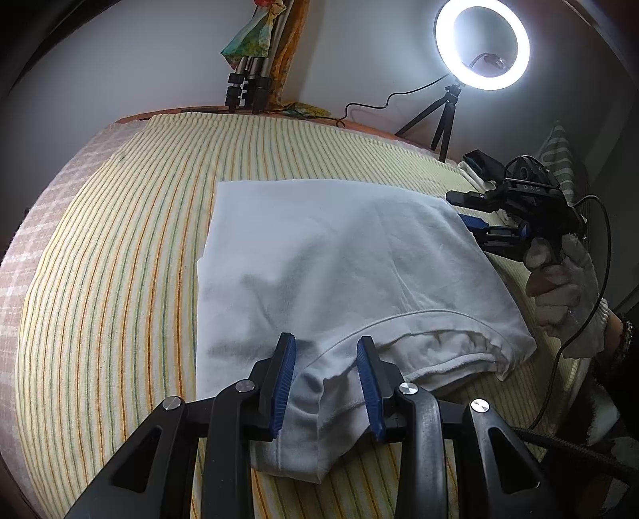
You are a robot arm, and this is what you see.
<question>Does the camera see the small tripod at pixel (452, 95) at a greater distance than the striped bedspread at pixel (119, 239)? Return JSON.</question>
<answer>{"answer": true}</answer>
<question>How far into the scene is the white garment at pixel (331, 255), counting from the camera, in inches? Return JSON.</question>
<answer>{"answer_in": 5.9}</answer>
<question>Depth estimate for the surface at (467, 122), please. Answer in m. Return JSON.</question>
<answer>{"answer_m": 0.497}</answer>
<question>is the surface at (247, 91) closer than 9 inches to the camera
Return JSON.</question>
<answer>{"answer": false}</answer>
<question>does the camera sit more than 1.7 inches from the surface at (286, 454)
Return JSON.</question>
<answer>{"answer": true}</answer>
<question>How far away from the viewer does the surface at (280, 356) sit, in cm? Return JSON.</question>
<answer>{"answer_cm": 9.4}</answer>
